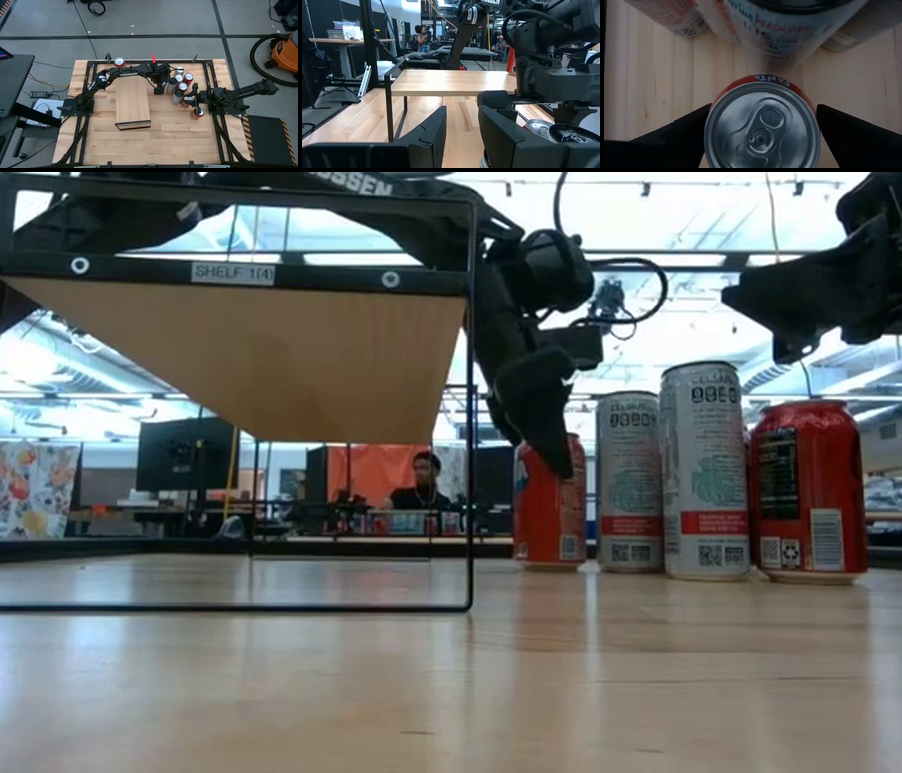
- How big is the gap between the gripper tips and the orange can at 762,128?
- 2.8 centimeters.
